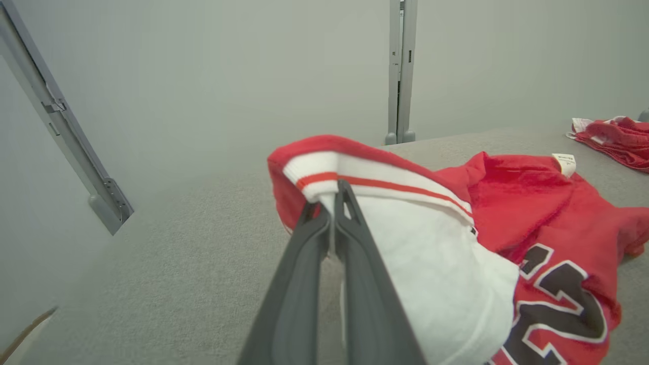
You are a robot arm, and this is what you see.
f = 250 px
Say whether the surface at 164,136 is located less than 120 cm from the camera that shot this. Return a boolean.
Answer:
True
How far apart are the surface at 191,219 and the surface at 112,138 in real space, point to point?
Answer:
63.9 cm
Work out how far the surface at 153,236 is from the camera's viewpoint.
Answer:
34.1 cm
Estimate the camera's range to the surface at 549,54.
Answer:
80.2 cm
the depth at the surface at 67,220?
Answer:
60.4 cm
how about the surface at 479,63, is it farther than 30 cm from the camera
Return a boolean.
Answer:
True
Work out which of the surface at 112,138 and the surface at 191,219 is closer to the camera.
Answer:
The surface at 191,219
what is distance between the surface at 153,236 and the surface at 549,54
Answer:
121.2 cm
